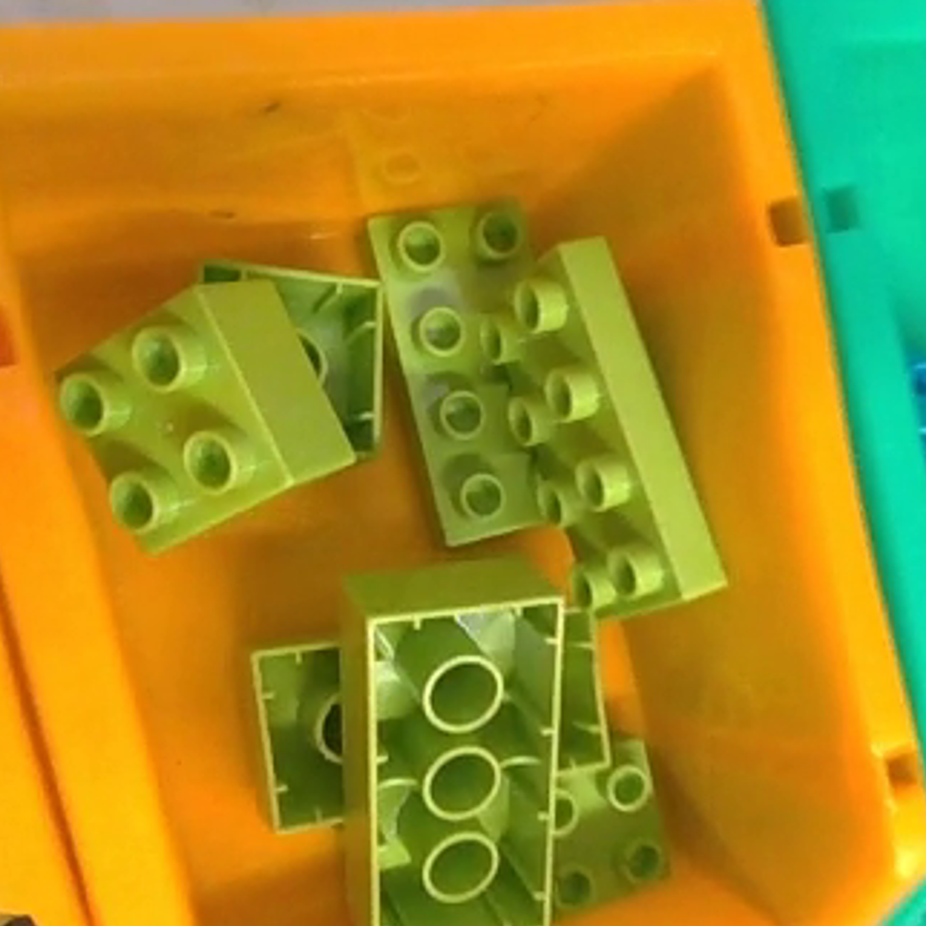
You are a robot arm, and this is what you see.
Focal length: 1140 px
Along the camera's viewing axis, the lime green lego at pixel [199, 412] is 16 centimetres out.
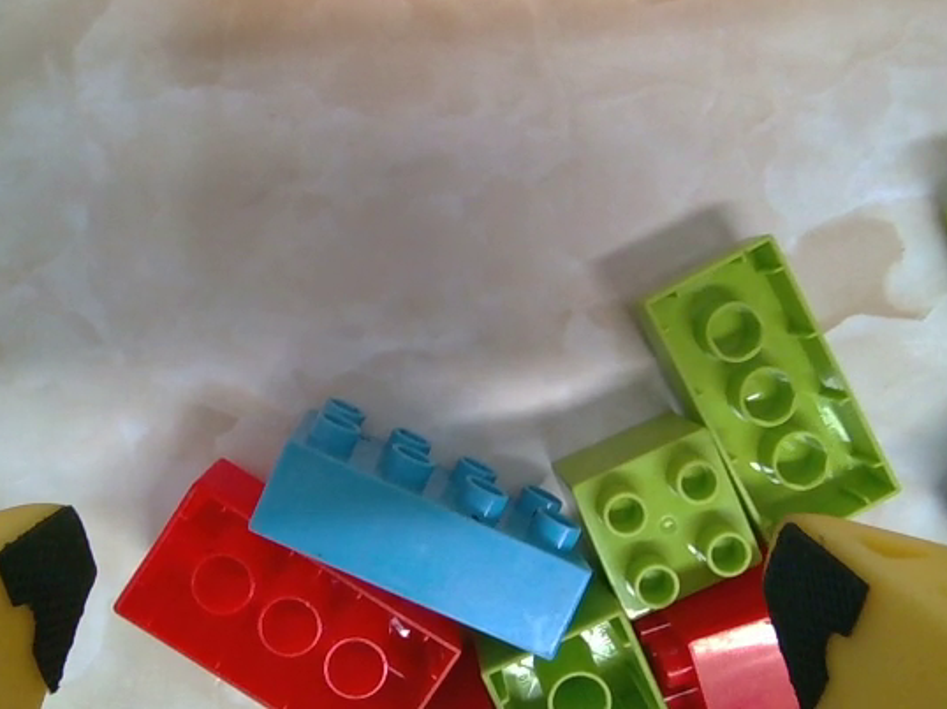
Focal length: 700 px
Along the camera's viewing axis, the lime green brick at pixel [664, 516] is 14 centimetres out.
